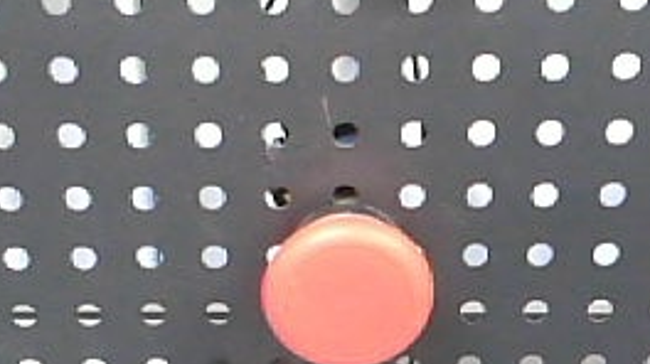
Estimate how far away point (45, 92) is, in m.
0.273
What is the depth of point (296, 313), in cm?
27.4
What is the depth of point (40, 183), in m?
0.283
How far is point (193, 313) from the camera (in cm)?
30.0
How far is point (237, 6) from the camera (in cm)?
26.6
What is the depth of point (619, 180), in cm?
28.4
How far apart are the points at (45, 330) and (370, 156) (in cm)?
9.2
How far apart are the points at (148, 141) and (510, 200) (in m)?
0.086
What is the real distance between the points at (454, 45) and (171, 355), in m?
0.105
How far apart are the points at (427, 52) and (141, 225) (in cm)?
7.9
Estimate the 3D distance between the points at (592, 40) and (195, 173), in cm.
9.5
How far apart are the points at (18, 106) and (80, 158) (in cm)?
1.8
